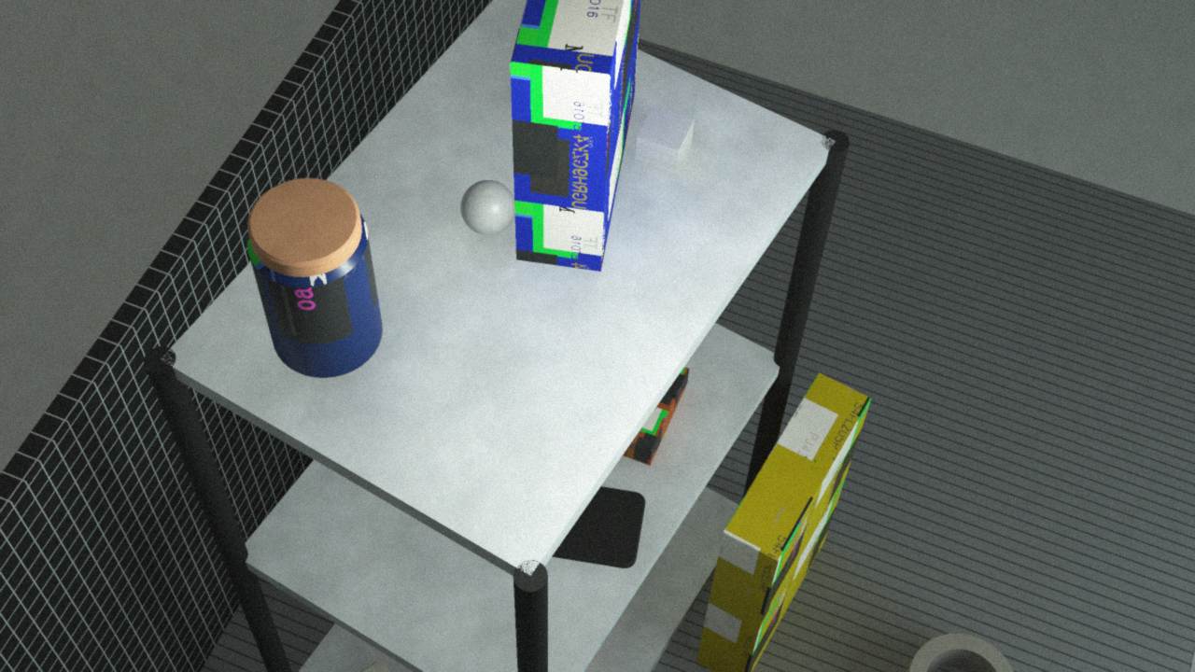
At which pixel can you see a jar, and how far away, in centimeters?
[315,277], 97.2 centimeters

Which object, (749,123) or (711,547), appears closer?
(749,123)

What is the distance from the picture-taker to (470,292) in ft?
3.642

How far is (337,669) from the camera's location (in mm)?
1596

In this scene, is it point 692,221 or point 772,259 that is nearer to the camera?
point 692,221

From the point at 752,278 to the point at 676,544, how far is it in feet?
1.245

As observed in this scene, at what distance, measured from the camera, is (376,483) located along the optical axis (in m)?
1.024

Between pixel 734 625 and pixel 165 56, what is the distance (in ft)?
7.397

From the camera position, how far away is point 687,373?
4.633 ft

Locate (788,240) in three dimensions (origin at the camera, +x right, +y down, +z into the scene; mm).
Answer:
(235, -118, 1934)

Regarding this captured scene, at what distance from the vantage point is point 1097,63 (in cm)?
336.6

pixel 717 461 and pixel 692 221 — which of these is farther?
pixel 717 461

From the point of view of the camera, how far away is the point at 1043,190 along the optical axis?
198.8 cm

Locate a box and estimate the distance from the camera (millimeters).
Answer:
[780, 525], 1381 millimeters

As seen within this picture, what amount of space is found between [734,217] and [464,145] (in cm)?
21.2

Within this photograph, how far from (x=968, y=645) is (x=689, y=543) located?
1.006 ft

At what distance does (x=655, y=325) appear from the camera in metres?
1.099

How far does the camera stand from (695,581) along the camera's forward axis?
1661 mm

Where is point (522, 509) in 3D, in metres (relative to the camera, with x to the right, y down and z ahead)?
(-0.049, 0.112, 1.016)
